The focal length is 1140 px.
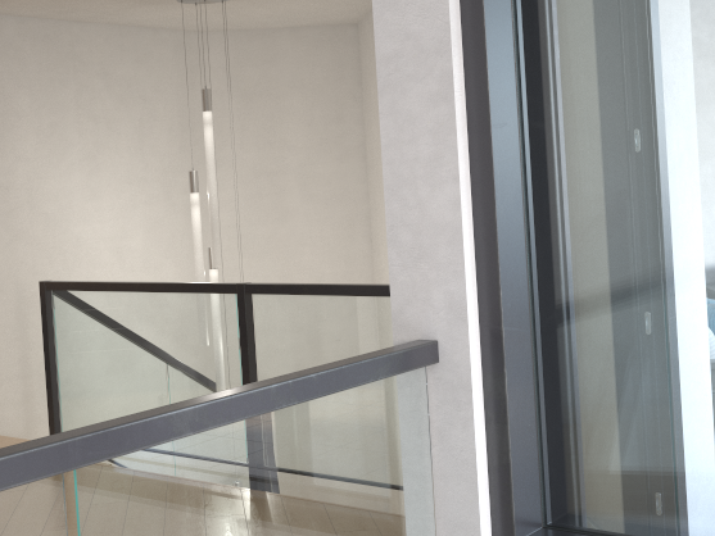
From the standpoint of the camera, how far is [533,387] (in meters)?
2.60

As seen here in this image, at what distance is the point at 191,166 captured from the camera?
8677mm

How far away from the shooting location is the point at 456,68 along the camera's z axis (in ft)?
8.07

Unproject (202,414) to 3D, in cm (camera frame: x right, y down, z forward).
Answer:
(-27, 25, 195)

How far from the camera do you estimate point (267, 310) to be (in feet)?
17.7

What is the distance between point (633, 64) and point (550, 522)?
1.03m

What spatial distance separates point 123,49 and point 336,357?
3.89 metres

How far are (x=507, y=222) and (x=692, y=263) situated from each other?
390 mm

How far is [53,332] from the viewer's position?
641 centimetres

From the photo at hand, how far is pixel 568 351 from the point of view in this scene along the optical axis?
2.55 meters

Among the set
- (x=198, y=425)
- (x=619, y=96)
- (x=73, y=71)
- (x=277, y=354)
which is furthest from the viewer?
(x=73, y=71)

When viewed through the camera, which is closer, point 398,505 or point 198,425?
point 198,425

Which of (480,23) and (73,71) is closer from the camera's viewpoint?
(480,23)

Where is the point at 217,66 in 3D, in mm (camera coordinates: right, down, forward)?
(-1095, -1584, 8808)

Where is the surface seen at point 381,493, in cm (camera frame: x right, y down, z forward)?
(5, 47, 241)

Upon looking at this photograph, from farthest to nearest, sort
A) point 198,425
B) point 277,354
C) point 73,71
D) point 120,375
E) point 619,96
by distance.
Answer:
point 73,71, point 120,375, point 277,354, point 619,96, point 198,425

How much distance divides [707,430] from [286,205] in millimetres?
6750

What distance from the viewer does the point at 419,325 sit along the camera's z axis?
2567 mm

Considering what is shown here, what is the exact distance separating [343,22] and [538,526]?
671 centimetres

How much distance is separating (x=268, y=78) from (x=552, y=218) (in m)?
6.58

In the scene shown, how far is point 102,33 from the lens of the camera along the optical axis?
7.94 m

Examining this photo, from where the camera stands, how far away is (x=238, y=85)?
8.84 meters
